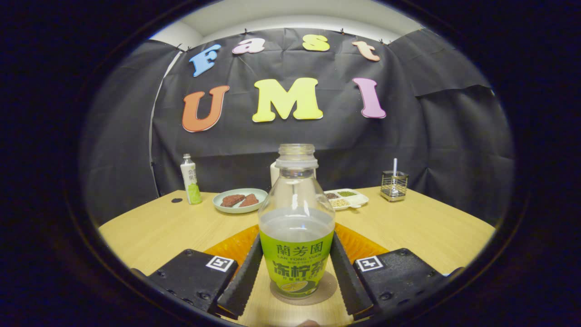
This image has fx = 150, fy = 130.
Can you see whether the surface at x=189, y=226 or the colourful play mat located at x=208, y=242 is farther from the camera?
The camera can't see the colourful play mat from here.
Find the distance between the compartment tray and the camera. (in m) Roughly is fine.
The camera is 0.47 m from the compartment tray.
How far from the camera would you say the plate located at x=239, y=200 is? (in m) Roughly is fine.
The plate located at x=239, y=200 sits about 0.49 m away.
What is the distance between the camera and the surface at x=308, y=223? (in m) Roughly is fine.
Roughly 0.10 m.
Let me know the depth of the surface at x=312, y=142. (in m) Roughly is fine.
I'd say 0.65 m.
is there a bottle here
yes
